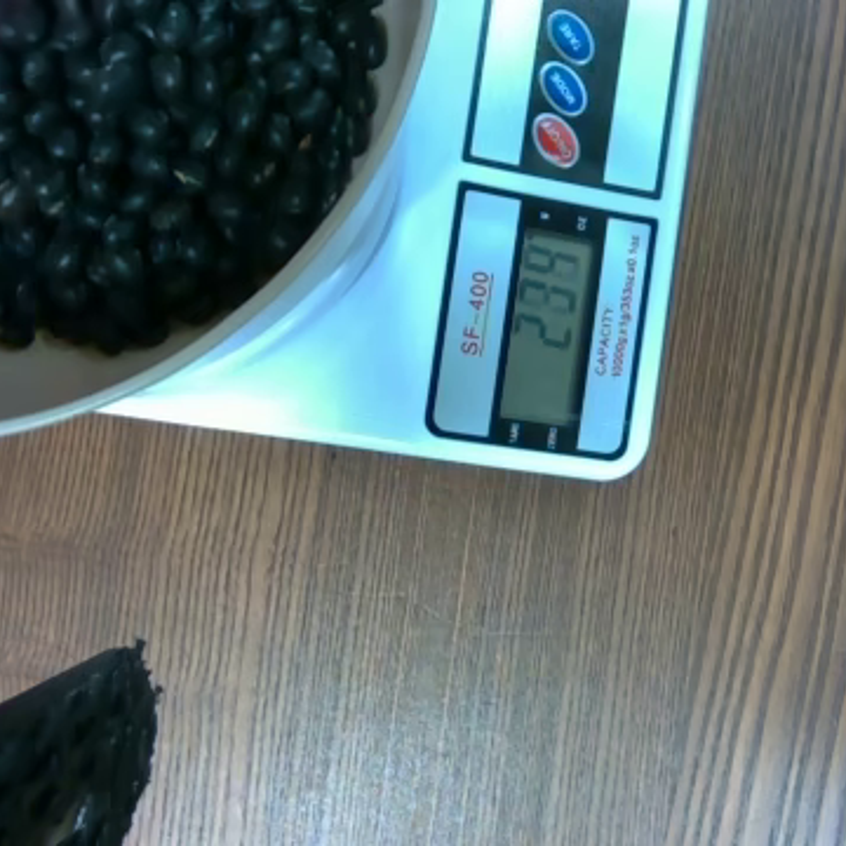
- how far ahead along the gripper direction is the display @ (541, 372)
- 11.9 cm.
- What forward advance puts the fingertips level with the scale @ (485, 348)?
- 12.0 cm.
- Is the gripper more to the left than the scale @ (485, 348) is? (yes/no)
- No.
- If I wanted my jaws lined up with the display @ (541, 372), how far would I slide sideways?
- Right 0.4 cm.
